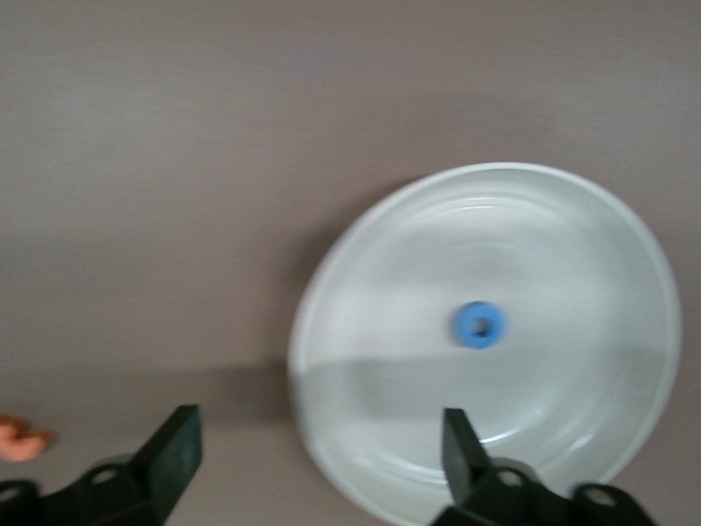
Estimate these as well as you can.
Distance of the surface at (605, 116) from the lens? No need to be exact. It's about 22 cm away.
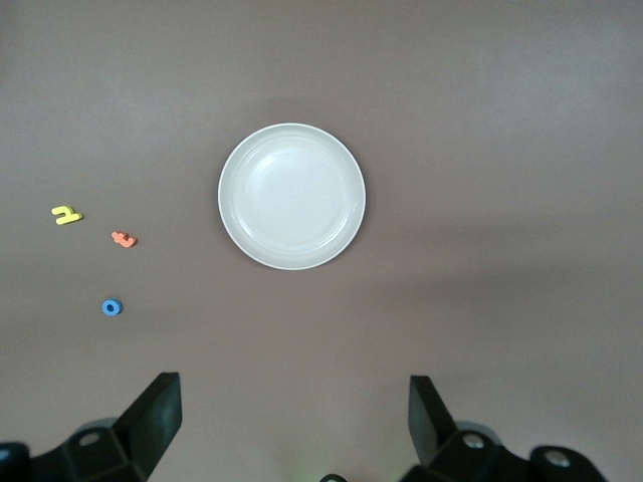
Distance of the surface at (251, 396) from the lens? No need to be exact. It's about 61 cm away.
